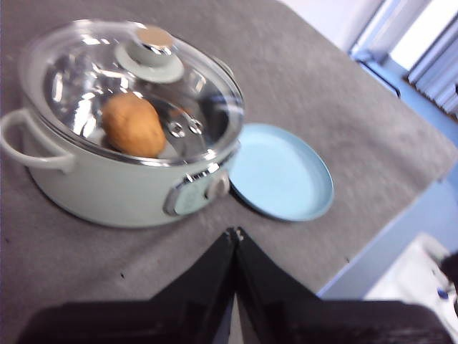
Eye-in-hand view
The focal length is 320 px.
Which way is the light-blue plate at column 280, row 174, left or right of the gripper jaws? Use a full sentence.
With respect to the fingers, the light-blue plate at column 280, row 174 is located on the right.

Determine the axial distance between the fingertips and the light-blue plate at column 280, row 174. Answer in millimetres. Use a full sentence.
The forward distance from the fingertips along the gripper's pointing direction to the light-blue plate at column 280, row 174 is 399 millimetres.

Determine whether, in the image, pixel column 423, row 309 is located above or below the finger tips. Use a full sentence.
In the image, pixel column 423, row 309 is below the finger tips.

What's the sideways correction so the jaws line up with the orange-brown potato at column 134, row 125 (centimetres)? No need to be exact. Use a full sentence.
Lining my fingers up with the orange-brown potato at column 134, row 125 takes a sideways move of 11 centimetres left.

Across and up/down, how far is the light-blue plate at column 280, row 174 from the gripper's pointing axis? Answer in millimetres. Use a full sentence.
In gripper coordinates, pointing the fingers straight at the light-blue plate at column 280, row 174 calls for a shift of 79 millimetres right and 124 millimetres down.

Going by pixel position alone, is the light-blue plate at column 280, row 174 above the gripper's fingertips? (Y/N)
Y.

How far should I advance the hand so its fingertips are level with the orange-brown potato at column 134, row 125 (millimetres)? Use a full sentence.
For the fingertips to be even with the orange-brown potato at column 134, row 125, the arm must advance 251 millimetres.

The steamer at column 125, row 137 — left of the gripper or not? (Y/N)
Y

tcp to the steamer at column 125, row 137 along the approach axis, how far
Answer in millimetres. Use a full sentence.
The axial distance from the jaws to the steamer at column 125, row 137 is 248 millimetres.

